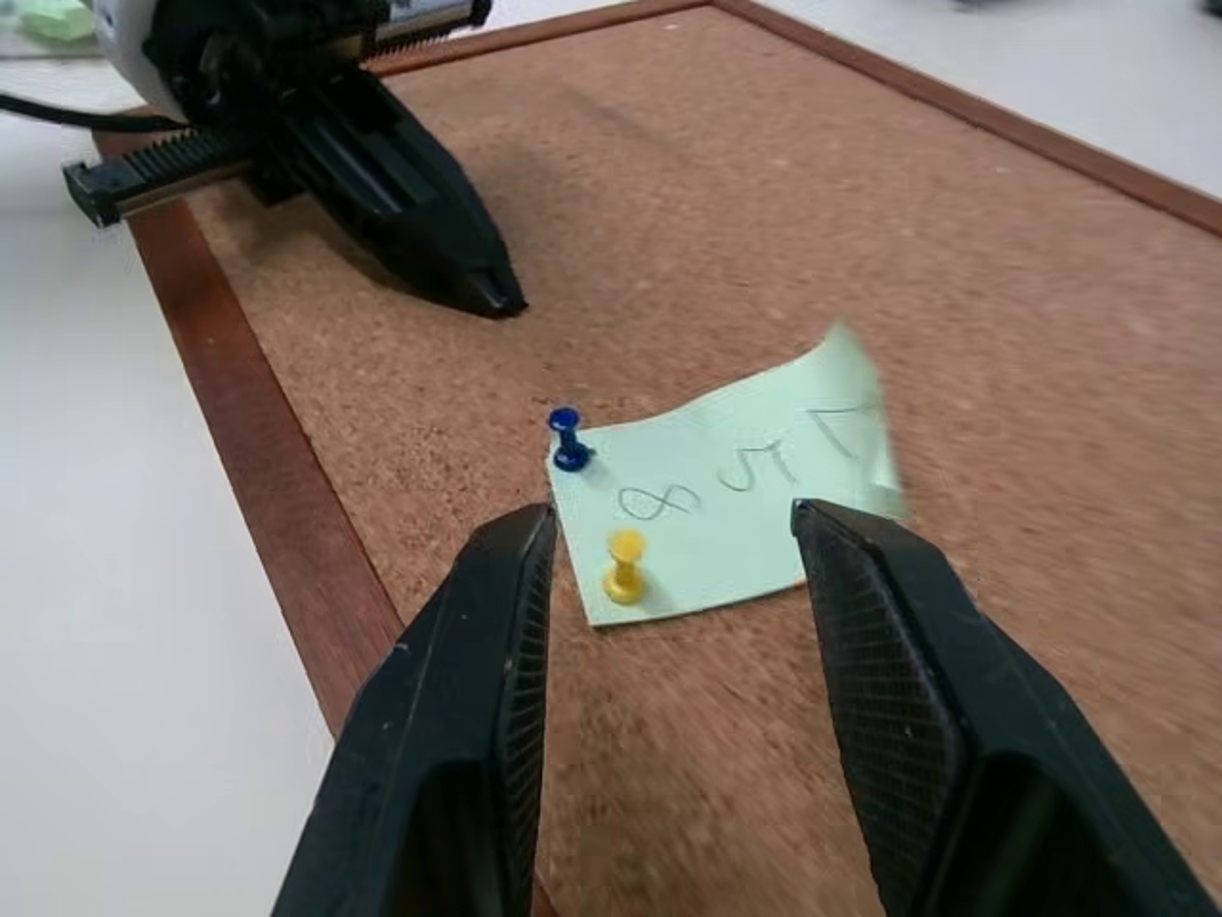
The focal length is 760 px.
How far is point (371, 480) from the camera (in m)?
0.16
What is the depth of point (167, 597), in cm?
14.4
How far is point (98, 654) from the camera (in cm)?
13.7
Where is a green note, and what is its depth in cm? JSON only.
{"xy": [707, 476], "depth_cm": 15.9}
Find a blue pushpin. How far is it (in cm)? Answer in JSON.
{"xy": [575, 453], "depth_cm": 16.0}
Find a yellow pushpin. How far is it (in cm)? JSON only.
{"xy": [621, 583], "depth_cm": 13.8}
